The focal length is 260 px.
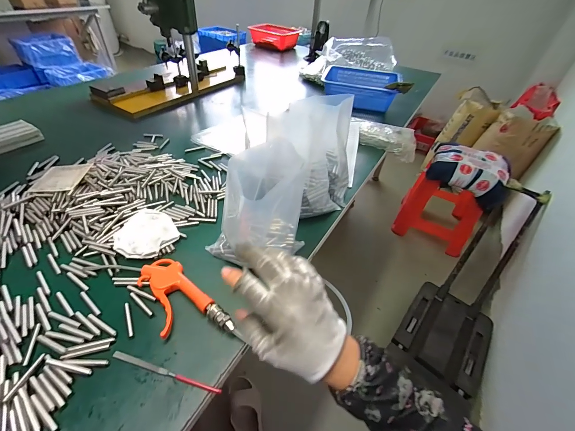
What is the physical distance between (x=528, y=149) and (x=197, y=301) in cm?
194.9

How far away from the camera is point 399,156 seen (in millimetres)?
799

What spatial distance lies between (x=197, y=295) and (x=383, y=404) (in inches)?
11.37

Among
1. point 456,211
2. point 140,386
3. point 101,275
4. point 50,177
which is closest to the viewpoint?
point 140,386

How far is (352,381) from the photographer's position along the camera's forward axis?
242mm

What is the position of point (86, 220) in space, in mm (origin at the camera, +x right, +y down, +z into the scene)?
(-395, 10, 511)

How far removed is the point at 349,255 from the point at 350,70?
1122mm

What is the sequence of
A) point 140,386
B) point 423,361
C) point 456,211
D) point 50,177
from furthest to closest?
point 456,211 > point 423,361 > point 50,177 > point 140,386

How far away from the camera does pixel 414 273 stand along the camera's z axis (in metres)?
1.446

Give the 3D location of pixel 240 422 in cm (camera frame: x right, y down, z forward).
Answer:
(-14.7, 65.0, 81.9)

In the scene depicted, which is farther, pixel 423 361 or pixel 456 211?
pixel 456 211

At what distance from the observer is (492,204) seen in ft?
4.104

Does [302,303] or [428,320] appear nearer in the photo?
[302,303]

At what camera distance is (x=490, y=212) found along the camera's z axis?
4.098 feet

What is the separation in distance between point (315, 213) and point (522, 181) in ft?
5.525

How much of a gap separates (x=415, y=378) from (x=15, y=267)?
1.181 meters

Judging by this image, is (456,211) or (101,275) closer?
(101,275)

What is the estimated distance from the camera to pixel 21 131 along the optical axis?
726 mm

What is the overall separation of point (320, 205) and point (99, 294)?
0.420m

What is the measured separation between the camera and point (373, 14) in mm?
1538

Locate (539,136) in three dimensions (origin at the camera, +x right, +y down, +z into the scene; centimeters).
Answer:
(141.6, -44.2, 146.3)

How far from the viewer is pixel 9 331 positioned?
14.44 inches

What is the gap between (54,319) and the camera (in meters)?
0.384
